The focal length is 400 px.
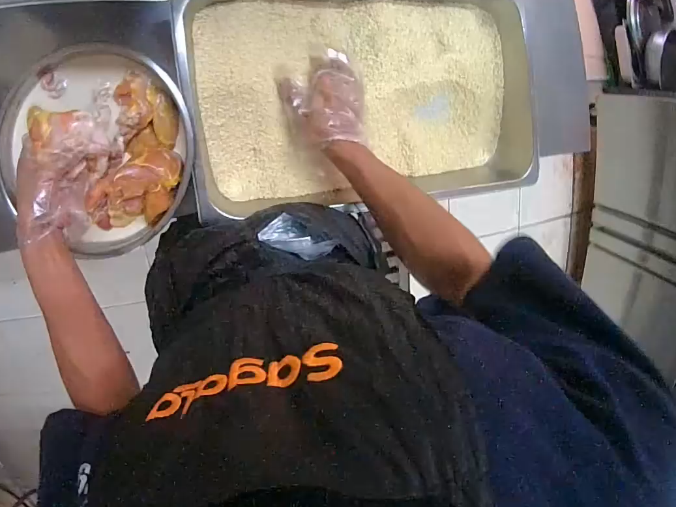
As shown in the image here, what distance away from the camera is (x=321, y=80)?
502 millimetres

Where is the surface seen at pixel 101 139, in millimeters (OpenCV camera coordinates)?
(-268, -131, 388)

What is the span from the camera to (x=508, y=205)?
5.590ft

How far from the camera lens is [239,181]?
53.8 cm

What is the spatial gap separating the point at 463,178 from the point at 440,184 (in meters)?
0.048

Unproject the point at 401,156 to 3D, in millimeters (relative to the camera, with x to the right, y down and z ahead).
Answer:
(102, -149, 611)

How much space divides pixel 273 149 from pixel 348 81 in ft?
0.463

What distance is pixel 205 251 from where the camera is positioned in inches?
16.39

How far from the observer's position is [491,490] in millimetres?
261

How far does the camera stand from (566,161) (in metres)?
1.699

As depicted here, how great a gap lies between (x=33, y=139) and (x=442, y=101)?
58.9 cm

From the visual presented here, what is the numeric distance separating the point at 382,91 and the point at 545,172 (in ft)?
4.711

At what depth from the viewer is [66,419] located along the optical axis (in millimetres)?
284

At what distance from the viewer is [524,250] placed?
29.0 cm

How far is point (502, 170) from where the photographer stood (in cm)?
65.5

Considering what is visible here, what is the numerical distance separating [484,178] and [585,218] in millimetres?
1416

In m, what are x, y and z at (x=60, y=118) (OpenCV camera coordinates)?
(-0.293, -0.146, 0.337)
